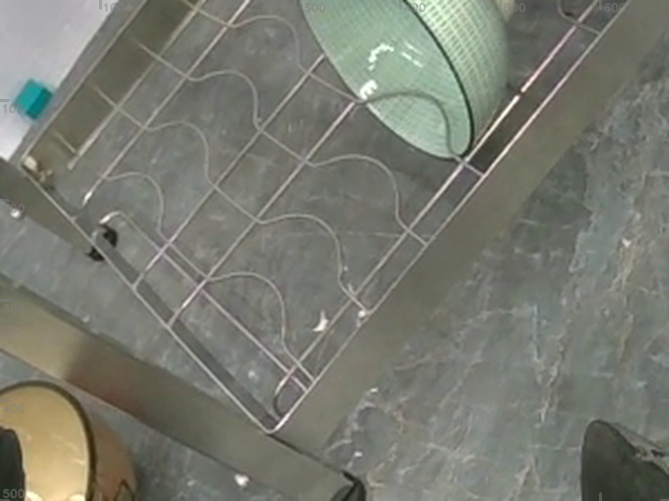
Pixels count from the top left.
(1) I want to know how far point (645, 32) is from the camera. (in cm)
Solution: 39.2 cm
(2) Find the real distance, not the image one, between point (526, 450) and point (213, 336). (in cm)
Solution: 19.8 cm
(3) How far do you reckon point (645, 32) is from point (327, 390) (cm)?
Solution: 18.9 cm
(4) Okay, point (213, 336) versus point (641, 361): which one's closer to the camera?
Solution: point (641, 361)
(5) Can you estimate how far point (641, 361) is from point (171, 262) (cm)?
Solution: 28.9 cm
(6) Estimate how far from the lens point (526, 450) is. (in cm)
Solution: 39.8 cm
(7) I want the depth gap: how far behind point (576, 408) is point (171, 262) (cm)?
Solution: 17.8 cm
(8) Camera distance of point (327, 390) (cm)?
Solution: 38.2 cm
